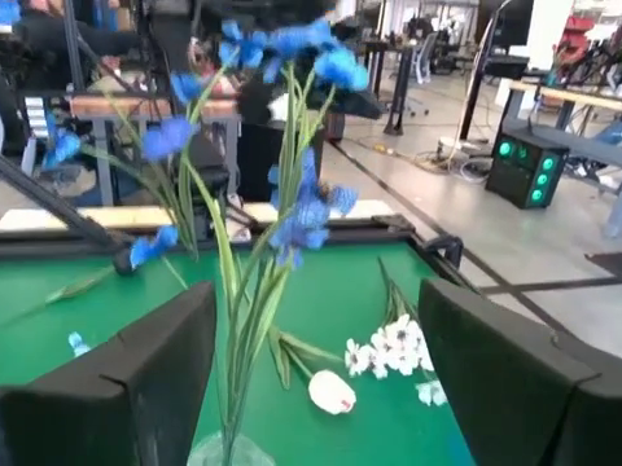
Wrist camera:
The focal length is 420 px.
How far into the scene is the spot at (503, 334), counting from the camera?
roughly 7.7 cm

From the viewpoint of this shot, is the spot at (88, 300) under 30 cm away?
no

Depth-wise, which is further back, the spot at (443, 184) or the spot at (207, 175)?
the spot at (443, 184)

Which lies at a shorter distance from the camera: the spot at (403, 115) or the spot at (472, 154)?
the spot at (472, 154)

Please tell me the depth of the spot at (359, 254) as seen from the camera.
roughly 70.1 cm

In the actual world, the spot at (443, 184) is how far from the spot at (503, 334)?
roughly 370.0 cm

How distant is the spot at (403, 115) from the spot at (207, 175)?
roughly 509.1 cm

